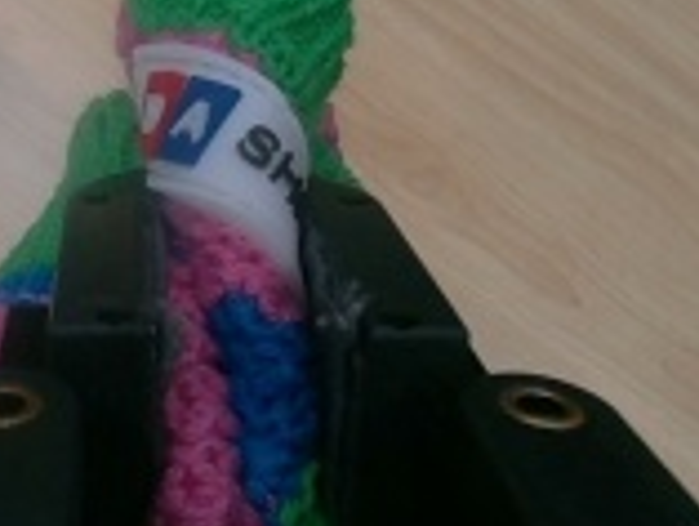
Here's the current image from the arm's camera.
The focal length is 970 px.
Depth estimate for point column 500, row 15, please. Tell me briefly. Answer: Roughly 36.3 cm from the viewpoint.
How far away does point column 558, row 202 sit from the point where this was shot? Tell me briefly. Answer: Estimated at 33.8 cm.
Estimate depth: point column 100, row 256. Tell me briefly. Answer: Its depth is about 8.4 cm.
